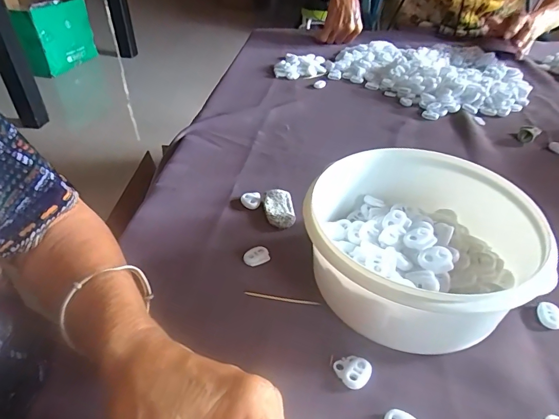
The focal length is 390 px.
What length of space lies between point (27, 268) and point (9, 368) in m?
0.079

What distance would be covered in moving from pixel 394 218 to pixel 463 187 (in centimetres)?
7.2

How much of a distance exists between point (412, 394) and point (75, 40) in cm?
215.8

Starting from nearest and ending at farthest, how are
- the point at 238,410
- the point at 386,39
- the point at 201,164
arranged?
the point at 238,410 → the point at 201,164 → the point at 386,39

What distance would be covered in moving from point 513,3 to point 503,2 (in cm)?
3.8

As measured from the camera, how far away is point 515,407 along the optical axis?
240 mm

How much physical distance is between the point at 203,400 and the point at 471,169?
264 mm

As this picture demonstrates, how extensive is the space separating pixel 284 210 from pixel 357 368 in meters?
0.170

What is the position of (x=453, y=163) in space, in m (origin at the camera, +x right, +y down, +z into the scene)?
(0.144, -0.038, 0.322)

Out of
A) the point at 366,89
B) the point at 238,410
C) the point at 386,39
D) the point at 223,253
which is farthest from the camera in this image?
the point at 386,39

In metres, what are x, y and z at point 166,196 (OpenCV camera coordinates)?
(-0.116, -0.013, 0.398)

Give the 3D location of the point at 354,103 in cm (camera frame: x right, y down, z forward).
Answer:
(11.3, -15.9, 58.6)

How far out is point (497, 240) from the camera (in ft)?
1.019

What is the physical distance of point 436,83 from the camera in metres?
0.574

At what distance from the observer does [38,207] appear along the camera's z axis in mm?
269

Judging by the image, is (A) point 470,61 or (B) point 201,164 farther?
(A) point 470,61

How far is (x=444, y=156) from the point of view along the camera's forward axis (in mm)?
323

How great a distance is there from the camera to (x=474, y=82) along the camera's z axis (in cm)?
57.2

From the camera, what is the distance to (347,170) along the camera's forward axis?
32.8 centimetres

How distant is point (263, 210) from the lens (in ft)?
1.255

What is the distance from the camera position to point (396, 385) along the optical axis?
25.0cm

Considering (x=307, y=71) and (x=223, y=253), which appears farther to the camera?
(x=307, y=71)
